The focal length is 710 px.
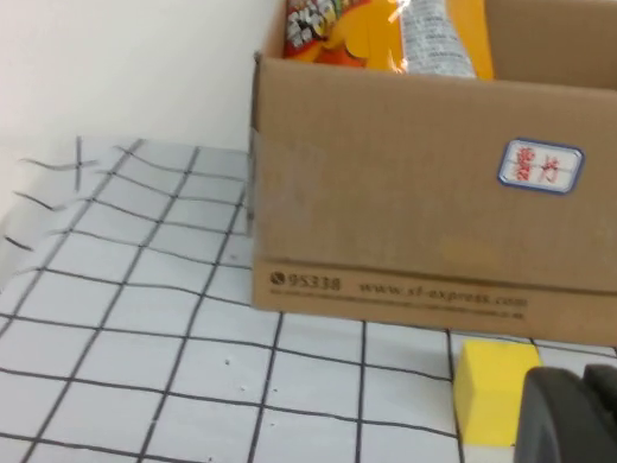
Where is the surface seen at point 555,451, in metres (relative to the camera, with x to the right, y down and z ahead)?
(0.031, 0.028, 0.090)

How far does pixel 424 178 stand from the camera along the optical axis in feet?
1.194

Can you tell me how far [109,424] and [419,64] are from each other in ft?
0.798

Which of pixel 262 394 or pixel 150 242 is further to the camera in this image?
pixel 150 242

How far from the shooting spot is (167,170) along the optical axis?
0.566 m

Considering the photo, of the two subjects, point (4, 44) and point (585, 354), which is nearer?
point (585, 354)

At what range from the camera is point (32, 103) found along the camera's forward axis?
592mm

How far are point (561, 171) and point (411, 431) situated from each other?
0.148 m

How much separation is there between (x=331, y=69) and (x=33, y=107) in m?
0.349

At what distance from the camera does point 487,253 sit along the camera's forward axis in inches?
15.24

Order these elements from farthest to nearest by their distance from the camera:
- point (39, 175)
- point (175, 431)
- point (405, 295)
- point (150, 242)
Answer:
point (39, 175), point (150, 242), point (405, 295), point (175, 431)

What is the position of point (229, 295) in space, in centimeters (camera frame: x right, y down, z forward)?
(-4.8, 3.8, 43.1)

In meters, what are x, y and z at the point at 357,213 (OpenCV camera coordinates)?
(0.026, -0.010, 0.377)

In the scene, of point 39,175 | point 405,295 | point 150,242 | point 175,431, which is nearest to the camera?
point 175,431

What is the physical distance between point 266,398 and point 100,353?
92 mm

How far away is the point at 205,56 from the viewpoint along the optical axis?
56.7 cm

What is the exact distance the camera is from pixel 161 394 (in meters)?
0.355

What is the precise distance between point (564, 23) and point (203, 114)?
28.4 centimetres

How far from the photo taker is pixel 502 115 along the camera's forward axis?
1.131ft

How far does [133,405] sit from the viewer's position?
347mm

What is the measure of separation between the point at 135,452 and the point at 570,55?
41.1 centimetres

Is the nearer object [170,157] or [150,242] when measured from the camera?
[150,242]

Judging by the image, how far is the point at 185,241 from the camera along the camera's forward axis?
478 millimetres
